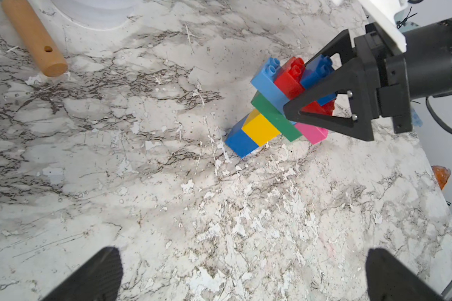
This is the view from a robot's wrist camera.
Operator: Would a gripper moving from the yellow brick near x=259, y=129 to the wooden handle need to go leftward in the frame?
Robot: Yes
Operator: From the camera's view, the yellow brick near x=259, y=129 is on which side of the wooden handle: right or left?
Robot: Right
